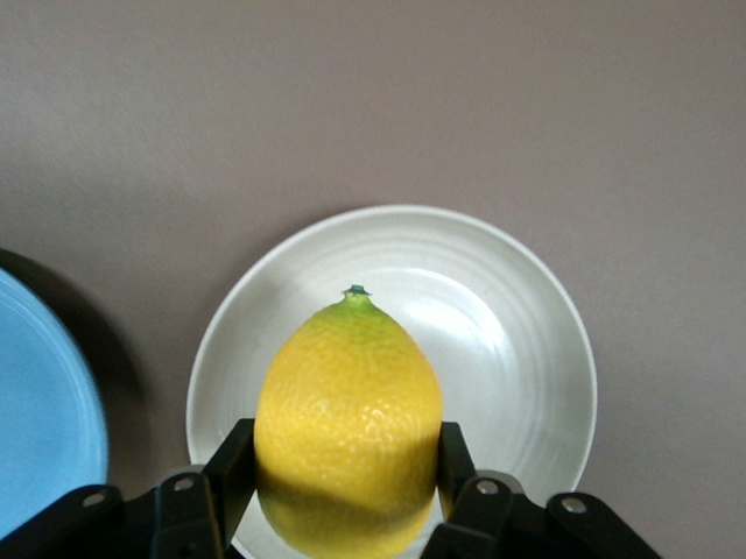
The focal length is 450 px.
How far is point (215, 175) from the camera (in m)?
0.218
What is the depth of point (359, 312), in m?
0.145
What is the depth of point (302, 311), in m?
0.217
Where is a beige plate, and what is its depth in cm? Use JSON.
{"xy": [512, 351], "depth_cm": 23.5}
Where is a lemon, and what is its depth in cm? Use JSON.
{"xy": [349, 420], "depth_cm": 12.0}
